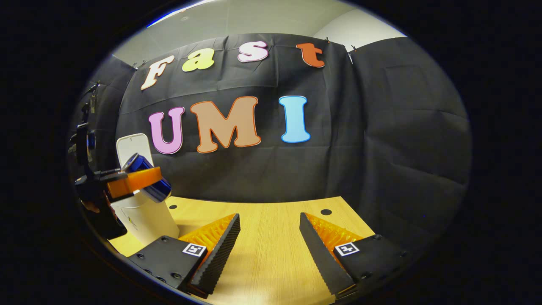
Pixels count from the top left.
The depth of point [159, 137] is 674 millimeters.
In camera coordinates, point [360, 199] has a depth of 769 millimeters.
From the camera's viewpoint, the closer of point [311, 196] and point [301, 243] is point [301, 243].
Judging by eye, point [312, 169] is 739 millimeters from the camera.
Point [378, 188] sits 630 millimeters from the camera.
